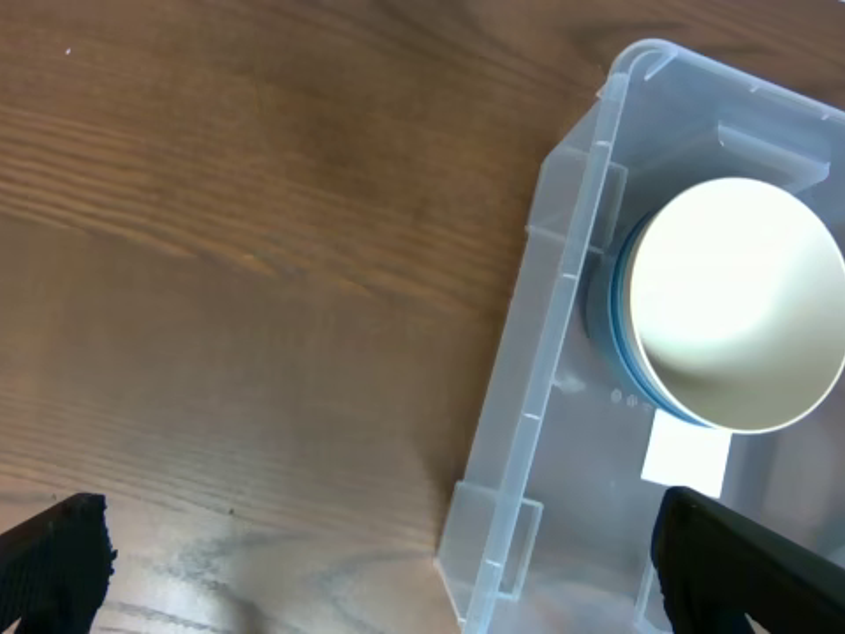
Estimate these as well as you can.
Tell me which way, left or right, the TCP should go for the container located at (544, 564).
[A] right
[B] left
-> [A]
In the direction the gripper is pointing, how far off is the container?
[A] 488 mm
[B] 247 mm
-> [B]
